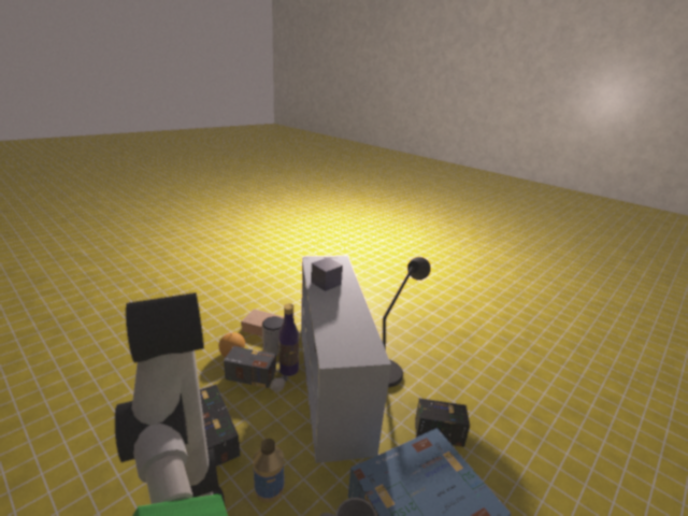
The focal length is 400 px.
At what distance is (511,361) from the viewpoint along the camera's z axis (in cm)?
131.8

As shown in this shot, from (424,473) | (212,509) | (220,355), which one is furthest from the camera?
(220,355)

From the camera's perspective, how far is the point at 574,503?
88.9 centimetres

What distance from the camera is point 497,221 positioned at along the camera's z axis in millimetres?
2568

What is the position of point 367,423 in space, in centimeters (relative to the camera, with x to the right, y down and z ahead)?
(5.3, 37.9, 90.8)

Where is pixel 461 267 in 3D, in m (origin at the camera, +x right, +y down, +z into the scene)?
(0.577, 0.045, 1.938)

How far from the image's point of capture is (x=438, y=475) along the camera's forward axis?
32.44 inches

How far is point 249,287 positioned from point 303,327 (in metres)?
0.377

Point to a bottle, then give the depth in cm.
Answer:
[288,343], 114.1 cm

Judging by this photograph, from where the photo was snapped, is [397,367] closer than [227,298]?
Yes

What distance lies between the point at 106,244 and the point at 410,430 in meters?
1.679

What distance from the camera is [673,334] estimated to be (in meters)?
1.519

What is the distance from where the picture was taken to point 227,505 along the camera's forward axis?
838 mm

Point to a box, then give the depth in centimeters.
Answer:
(218, 426), 93.3 centimeters

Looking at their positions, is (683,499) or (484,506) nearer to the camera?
(484,506)

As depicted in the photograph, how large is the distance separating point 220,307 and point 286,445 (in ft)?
2.202

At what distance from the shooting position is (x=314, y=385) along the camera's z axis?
96.0cm

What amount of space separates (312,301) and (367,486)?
0.444 m

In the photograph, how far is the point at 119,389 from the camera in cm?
110.8
